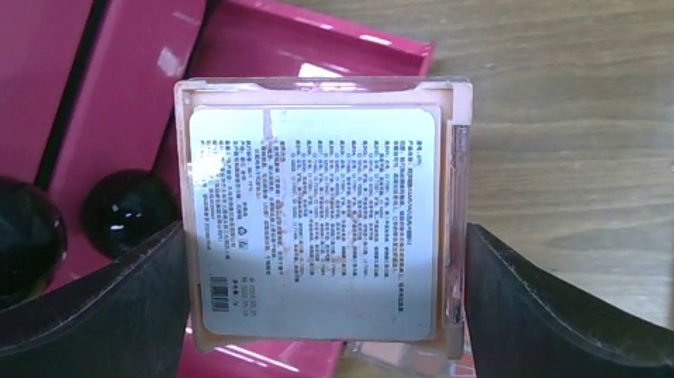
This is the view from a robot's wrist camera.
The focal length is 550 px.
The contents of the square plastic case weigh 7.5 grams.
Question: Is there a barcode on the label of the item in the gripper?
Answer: Yes, there is a barcode near a bottom corner of the label.

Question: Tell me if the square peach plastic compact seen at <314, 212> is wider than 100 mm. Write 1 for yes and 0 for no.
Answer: 0

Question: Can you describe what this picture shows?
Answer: A gripper with dark fingers holds a square peach plastic case with a white printed label, above a wood-grain surface with a glossy deep pink container and round black objects on the left.

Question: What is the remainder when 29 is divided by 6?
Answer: It is 5.

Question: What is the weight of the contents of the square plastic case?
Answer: 7.5 grams

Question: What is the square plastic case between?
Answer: The two dark gripper fingers.

